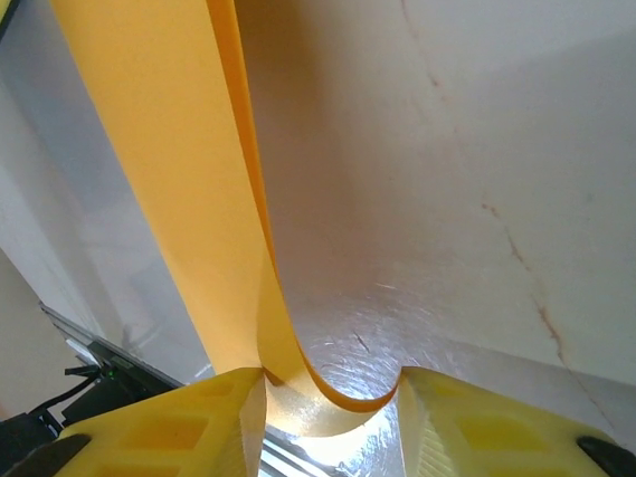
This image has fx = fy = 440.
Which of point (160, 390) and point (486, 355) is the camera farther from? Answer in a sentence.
It's point (160, 390).
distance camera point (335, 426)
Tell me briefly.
Somewhere near 0.115 m.
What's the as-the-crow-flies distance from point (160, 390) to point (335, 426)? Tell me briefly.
~0.313 m
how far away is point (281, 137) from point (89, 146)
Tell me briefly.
approx 0.121 m
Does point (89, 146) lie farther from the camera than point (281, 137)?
yes
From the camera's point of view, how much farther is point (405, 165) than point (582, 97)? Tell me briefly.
Just about 0.026 m.
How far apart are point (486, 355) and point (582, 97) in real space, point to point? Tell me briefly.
About 0.062 m apart.
